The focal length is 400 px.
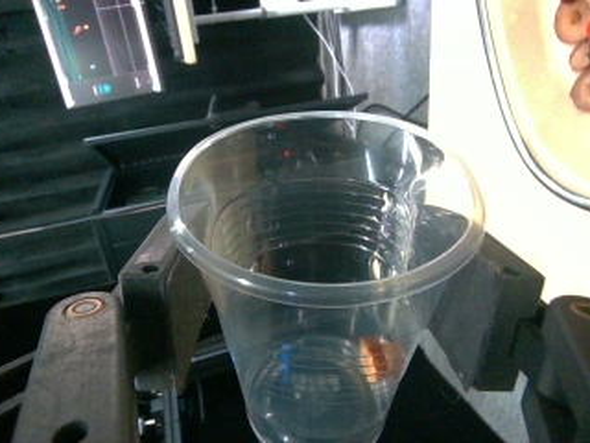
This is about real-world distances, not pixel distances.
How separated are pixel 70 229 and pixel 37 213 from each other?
170mm

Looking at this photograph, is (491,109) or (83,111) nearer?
(491,109)

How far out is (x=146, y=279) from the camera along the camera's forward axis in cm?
7.4

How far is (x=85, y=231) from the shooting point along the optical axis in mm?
1980

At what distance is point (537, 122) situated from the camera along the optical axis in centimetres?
14.8

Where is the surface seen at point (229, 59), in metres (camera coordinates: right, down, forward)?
(-0.317, -0.776, 1.908)

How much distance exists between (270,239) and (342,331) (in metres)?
0.073

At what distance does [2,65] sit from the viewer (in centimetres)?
166.0

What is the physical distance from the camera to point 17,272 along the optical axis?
1972 mm

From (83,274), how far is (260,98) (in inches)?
51.32

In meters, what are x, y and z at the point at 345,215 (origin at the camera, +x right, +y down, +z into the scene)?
(0.017, -0.002, 0.140)

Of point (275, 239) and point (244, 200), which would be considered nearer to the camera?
point (244, 200)

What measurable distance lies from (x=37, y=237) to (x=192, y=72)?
3.691ft

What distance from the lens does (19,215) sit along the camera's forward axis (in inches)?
74.19

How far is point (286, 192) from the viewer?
13.3 centimetres

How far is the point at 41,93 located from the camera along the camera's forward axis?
1733 mm

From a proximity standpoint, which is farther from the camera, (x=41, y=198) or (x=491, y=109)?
(x=41, y=198)

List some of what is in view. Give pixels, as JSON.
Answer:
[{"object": "clear plastic cup", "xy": [327, 268]}]
